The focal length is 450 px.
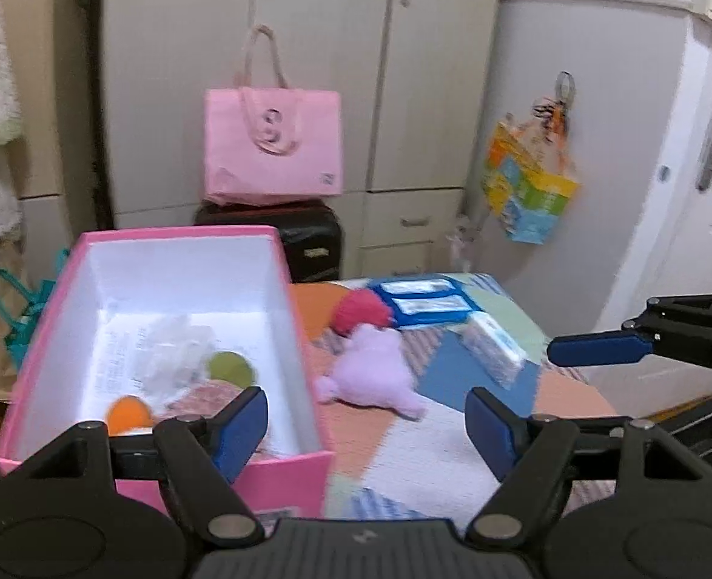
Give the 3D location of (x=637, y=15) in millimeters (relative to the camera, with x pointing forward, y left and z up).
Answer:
(689, -595, 581)

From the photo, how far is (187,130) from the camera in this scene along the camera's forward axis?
3.277 ft

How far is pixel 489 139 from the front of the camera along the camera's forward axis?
1281 millimetres

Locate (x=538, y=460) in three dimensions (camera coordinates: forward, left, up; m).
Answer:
(0.078, -0.035, -0.033)

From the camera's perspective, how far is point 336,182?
105.0 cm

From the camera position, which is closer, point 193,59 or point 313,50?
point 193,59

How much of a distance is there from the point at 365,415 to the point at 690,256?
38.32 inches

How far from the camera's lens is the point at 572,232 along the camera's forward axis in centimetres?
99.2

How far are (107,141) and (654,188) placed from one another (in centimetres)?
122.6

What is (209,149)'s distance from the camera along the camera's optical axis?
94.2cm

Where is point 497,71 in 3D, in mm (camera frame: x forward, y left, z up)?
(1213, -425, 659)

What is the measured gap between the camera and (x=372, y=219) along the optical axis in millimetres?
1353

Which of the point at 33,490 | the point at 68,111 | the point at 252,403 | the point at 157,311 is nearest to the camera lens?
the point at 33,490

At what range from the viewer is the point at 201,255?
0.456 metres

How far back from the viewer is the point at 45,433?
0.862 feet

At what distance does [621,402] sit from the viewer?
3.836ft

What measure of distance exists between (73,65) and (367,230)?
1.015 meters

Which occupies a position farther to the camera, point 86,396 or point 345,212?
point 345,212

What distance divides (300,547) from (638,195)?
3.198 ft

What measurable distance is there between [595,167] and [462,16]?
0.579 metres

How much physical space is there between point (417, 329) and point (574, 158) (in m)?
0.717

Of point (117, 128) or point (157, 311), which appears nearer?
point (157, 311)

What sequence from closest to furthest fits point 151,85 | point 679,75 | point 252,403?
point 252,403
point 679,75
point 151,85
